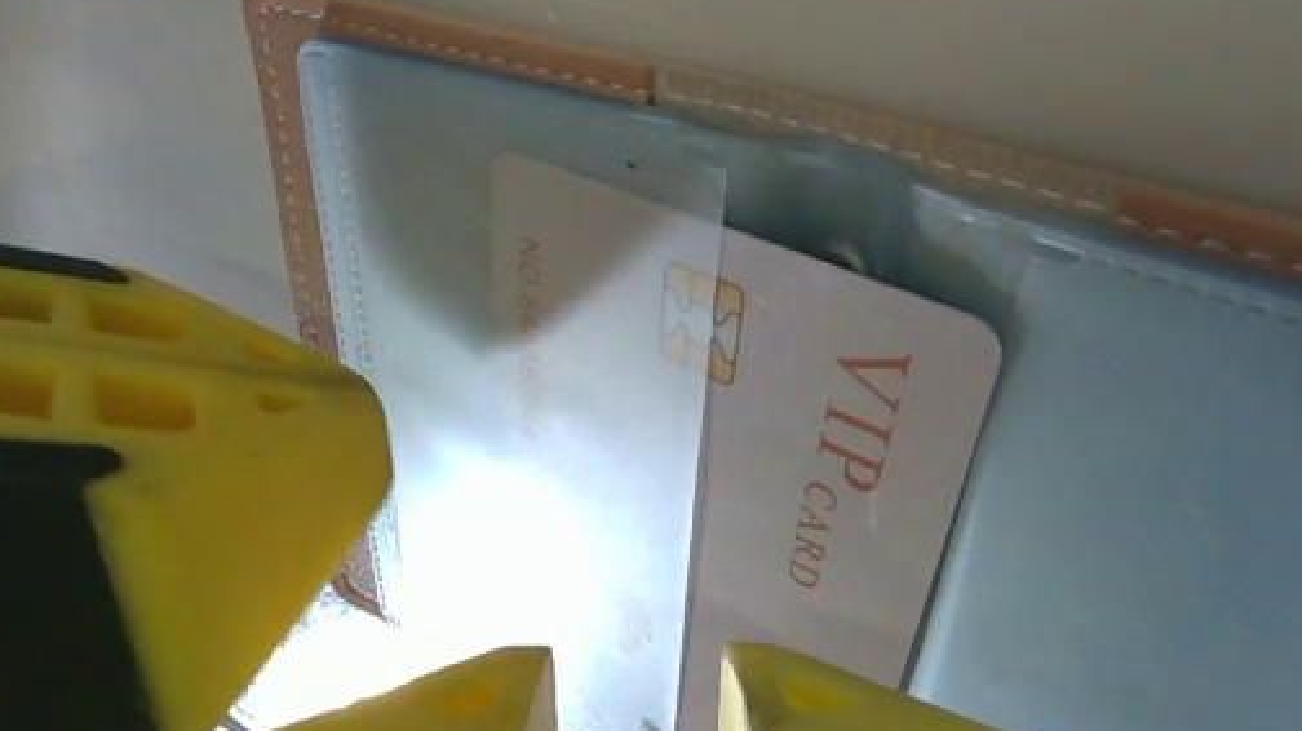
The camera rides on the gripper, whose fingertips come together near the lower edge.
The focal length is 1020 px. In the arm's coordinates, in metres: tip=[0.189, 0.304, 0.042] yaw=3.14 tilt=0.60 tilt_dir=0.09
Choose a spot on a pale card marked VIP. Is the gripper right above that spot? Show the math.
Pale card marked VIP: at (838, 463)
Going straight down, the gripper lands at: (757, 558)
Error right in the image ≈ 0.008 m
Error up in the image ≈ 0.016 m
Image right, in the arm's axes = (cos(yaw), sin(yaw)) = (cos(3.14), sin(3.14)) = (-1.000, 0.002)
Image up, in the arm's axes = (-sin(yaw), cos(yaw)) = (-0.002, -1.000)
Move = error right × image right + error up × image up = 0.008 × (-1.000, 0.002) + 0.016 × (-0.002, -1.000) = (-0.008, -0.016) m
Target = tip + move = (0.189, 0.304) + (-0.008, -0.016) = (0.181, 0.288) m
Length of the move = √((-0.008)² + (-0.016)²) = 0.018 m
Lined up (within 0.02 m)? 0.018 < 0.02, so yes
